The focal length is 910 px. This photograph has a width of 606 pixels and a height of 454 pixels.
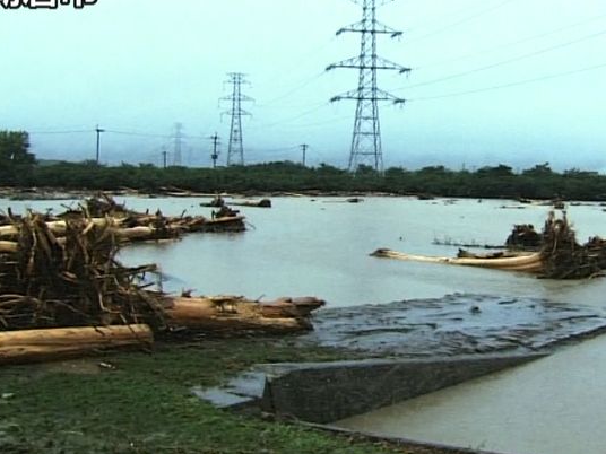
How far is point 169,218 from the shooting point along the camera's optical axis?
32105 mm

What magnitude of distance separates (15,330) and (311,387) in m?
2.98

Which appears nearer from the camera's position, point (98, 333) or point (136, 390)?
point (136, 390)

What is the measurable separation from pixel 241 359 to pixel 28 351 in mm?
1918

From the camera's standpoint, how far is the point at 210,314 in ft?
33.4

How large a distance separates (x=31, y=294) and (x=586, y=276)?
562 inches

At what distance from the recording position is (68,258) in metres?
9.38

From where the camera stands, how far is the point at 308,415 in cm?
774

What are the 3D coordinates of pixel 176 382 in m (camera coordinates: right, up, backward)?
(-1.04, -1.29, -7.71)

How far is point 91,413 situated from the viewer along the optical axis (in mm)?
6553

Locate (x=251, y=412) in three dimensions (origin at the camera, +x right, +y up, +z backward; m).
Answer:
(-0.38, -1.40, -6.93)

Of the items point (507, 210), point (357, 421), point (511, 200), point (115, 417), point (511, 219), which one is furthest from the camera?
point (511, 200)

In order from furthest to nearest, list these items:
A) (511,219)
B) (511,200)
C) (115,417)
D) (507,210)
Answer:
1. (511,200)
2. (507,210)
3. (511,219)
4. (115,417)

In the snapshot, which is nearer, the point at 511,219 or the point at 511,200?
the point at 511,219

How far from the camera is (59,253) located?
947 cm

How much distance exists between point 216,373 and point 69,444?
242cm

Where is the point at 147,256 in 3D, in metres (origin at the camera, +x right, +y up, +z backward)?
(-4.00, -0.77, -23.99)

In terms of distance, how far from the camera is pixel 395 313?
12.7 m

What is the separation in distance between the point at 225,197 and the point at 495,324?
196 ft

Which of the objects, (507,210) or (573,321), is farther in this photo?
(507,210)

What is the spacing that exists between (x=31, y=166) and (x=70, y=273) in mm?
73982

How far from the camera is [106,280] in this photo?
9568mm

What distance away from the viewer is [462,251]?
24373 millimetres
